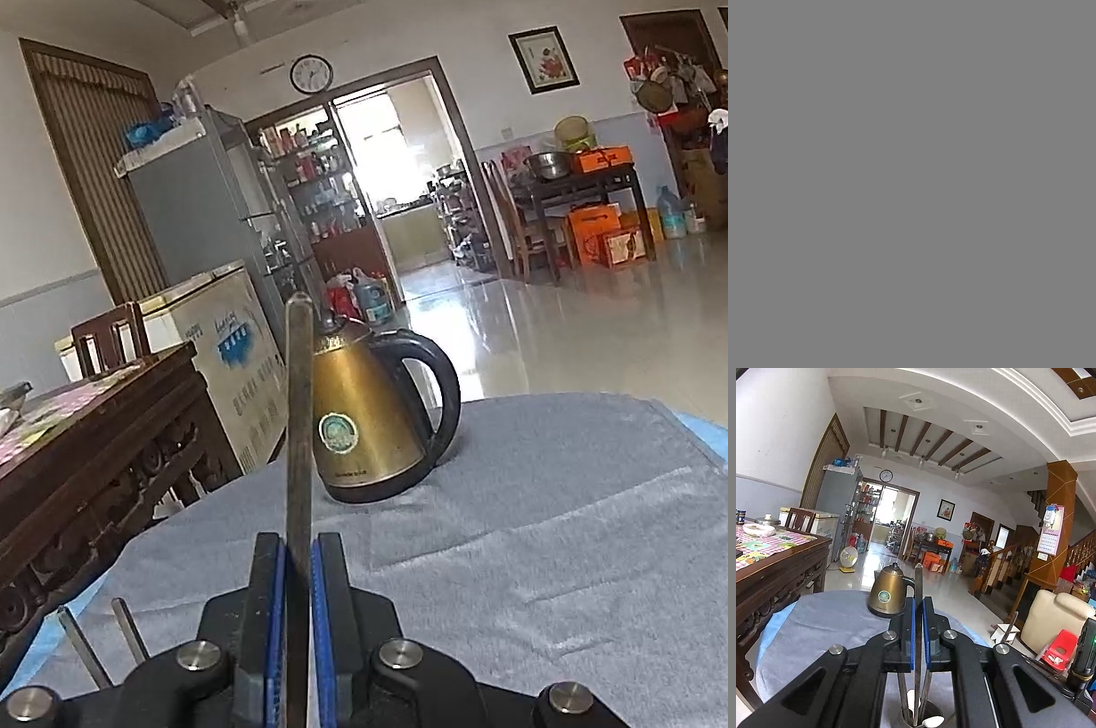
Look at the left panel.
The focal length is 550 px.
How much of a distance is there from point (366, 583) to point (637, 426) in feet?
1.241

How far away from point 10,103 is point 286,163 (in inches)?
108.26

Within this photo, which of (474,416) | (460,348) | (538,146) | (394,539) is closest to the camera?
(394,539)

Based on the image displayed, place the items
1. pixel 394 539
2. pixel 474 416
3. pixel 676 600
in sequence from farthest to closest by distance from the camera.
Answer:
pixel 474 416
pixel 394 539
pixel 676 600

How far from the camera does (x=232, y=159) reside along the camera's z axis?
300.8 cm

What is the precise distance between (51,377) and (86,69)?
7.080 feet

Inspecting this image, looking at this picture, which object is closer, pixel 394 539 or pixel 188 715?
pixel 188 715

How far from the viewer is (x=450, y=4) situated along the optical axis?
3.936m

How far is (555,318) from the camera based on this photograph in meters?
3.086

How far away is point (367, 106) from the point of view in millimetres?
4509

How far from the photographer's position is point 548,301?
3.451 metres

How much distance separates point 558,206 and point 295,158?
2.248 m

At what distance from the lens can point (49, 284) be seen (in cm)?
209.5

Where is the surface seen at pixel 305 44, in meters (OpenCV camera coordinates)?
(-0.414, -2.787, 4.168)

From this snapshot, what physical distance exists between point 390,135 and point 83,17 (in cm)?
279.9

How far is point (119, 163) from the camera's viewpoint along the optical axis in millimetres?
2911

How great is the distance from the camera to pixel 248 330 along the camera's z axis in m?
2.570

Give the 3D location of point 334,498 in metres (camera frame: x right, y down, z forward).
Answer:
(-0.036, 0.171, 0.688)

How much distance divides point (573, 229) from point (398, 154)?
5.459ft

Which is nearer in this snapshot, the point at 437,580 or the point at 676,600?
the point at 676,600

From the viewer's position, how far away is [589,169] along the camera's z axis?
3608 millimetres

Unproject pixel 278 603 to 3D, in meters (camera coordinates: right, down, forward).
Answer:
(-0.014, 0.042, 0.090)

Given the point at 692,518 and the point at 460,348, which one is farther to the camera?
the point at 460,348
